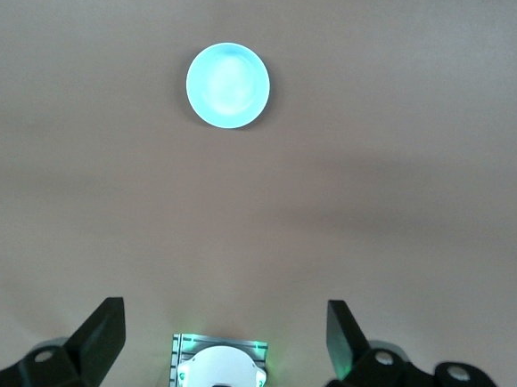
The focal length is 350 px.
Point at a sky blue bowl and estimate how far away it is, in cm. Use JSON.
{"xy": [226, 78], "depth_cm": 53.2}
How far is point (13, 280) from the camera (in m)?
0.649
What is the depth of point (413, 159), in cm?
58.0
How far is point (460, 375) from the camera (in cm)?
9.3
